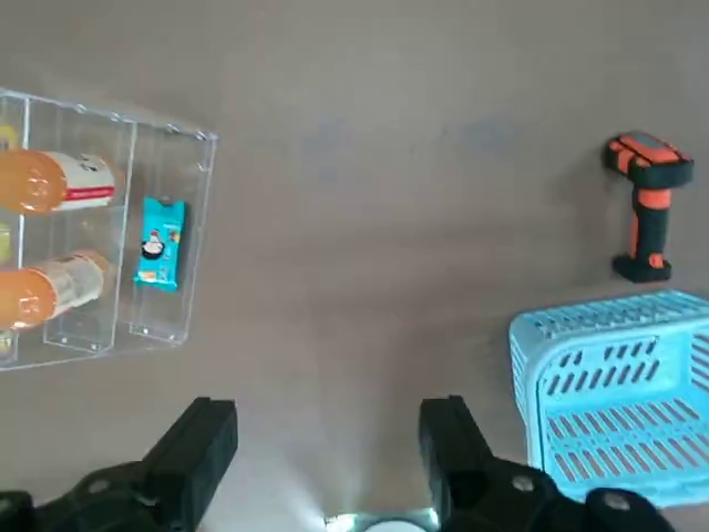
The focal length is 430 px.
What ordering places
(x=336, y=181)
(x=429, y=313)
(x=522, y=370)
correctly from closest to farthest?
(x=522, y=370) → (x=336, y=181) → (x=429, y=313)

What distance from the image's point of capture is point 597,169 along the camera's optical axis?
59.2 centimetres

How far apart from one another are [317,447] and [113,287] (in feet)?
1.336

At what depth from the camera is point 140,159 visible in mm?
597

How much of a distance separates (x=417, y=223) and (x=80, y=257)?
0.440 metres

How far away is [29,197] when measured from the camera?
411 millimetres

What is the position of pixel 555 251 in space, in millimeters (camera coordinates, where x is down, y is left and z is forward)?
(-28, -287, 621)

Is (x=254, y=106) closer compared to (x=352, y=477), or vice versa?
(x=254, y=106)

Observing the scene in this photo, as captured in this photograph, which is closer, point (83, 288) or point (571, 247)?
point (83, 288)

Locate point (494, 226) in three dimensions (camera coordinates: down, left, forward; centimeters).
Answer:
(-6.3, -19.6, 61.4)

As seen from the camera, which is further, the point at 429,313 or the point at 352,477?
the point at 352,477

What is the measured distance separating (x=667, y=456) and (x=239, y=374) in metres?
0.624

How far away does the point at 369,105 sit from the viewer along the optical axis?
576mm

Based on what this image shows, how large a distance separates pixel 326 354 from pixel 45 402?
471mm

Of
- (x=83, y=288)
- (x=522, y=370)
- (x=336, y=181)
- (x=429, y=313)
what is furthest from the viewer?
(x=429, y=313)

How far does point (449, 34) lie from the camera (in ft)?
1.815

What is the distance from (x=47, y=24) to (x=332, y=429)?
0.701m

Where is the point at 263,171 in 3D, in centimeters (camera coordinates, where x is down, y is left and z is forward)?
(-13.9, 13.3, 59.9)

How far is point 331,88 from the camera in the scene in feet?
1.874

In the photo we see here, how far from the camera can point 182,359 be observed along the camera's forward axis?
26.49 inches

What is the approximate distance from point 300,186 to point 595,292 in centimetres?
46.1

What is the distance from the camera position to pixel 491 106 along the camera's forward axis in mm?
574

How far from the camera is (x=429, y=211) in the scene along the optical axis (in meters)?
0.610
